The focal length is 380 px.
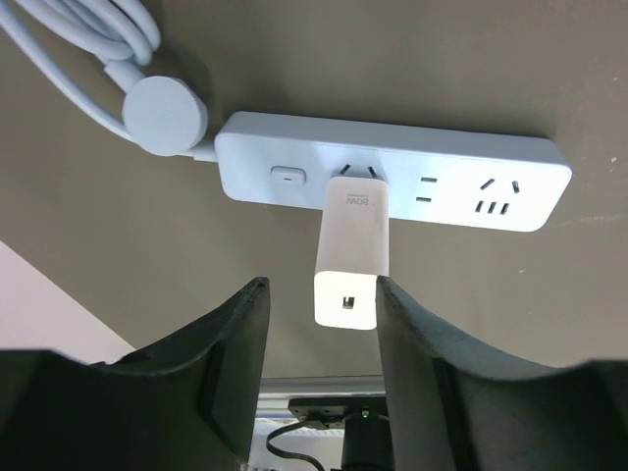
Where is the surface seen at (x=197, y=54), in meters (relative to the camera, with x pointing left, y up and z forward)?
(0.059, 0.089, 0.186)

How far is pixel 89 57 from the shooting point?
197 mm

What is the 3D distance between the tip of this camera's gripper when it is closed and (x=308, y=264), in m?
0.140

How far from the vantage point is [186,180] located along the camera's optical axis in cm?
24.7

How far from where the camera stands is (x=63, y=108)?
0.221 meters

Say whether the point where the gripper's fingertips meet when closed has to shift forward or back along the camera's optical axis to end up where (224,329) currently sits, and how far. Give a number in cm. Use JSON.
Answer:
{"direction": "back", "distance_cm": 5.7}

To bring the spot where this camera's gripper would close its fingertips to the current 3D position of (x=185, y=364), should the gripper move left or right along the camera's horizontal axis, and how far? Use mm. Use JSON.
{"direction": "left", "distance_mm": 24}

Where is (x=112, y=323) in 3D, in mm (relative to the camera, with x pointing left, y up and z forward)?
(222, -93, 408)

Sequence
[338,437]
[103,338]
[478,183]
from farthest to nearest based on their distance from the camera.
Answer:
1. [338,437]
2. [103,338]
3. [478,183]

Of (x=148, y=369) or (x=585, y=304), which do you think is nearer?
(x=148, y=369)

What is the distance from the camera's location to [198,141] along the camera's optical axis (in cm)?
19.2

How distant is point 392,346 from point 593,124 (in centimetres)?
16.0

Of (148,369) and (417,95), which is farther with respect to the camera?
(417,95)

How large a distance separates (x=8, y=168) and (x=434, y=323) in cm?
30.3

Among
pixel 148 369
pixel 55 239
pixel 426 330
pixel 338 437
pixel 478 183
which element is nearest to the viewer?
pixel 148 369

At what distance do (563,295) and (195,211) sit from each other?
26.9 cm

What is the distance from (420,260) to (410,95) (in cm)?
12.1

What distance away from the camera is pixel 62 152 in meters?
0.245

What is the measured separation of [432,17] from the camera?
0.161 meters

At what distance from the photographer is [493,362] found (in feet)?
0.222

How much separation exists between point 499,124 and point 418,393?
0.519 feet

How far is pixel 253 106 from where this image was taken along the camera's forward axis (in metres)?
0.202

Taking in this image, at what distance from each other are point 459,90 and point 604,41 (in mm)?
59

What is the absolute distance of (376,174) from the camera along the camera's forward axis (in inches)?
7.45

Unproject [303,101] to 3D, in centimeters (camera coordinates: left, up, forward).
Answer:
(0.8, 6.9, 19.6)

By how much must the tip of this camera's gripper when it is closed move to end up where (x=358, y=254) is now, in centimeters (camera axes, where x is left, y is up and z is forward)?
(-1.6, 1.1, 1.2)

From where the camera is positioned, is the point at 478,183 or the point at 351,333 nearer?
the point at 478,183
